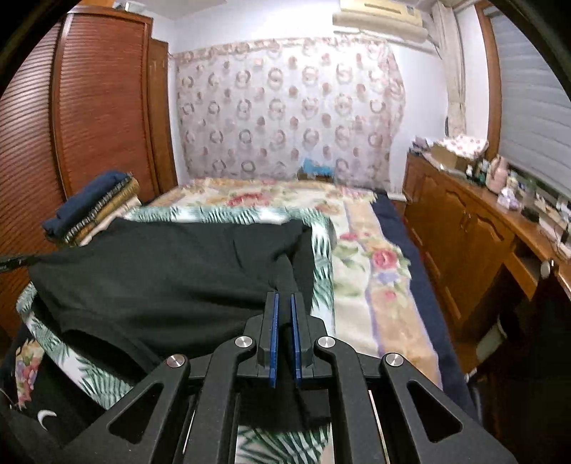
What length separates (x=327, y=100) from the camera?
1.761 meters

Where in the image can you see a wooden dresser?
(464, 228)

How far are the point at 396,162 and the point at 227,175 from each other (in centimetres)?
179.7

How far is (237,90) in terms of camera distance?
1.826m

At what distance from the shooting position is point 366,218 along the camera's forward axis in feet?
3.849

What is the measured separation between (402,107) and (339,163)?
0.887 meters

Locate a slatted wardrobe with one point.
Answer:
(89, 107)

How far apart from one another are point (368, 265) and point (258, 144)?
5.957 ft

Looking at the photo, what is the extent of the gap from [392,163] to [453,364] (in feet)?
6.634

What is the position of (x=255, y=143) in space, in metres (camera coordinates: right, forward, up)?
(-0.301, 2.111, 0.988)

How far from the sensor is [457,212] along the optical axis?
110.0 cm

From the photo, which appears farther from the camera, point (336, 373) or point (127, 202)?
point (127, 202)

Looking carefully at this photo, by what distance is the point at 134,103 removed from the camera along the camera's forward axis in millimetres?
967

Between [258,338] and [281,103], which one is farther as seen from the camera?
[281,103]

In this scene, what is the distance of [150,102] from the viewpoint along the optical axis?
1106mm

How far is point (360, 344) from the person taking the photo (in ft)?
1.579

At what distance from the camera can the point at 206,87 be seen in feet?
6.002

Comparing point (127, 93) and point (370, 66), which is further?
point (370, 66)

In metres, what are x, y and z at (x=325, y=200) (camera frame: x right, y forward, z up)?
(0.262, 1.404, 0.261)
